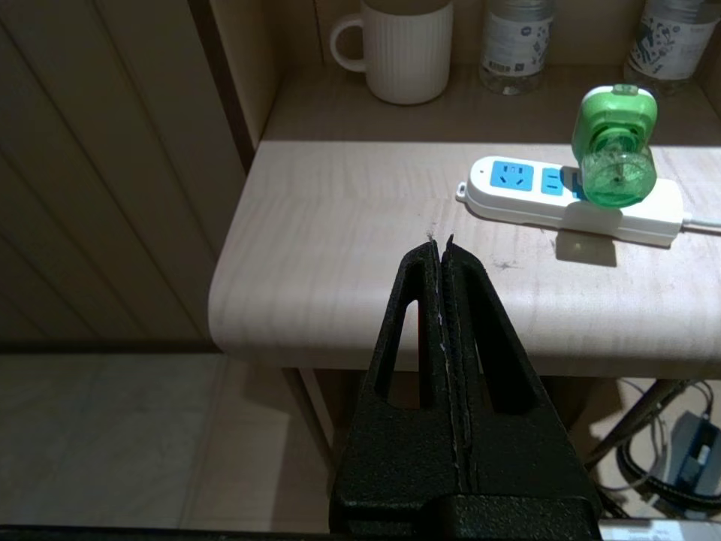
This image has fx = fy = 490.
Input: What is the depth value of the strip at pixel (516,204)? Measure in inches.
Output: 15.3 inches
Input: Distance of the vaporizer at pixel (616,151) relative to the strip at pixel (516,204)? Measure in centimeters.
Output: 8.6 centimeters
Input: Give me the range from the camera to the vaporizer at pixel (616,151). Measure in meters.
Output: 0.326 meters
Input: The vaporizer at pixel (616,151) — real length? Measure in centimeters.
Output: 8.3 centimeters
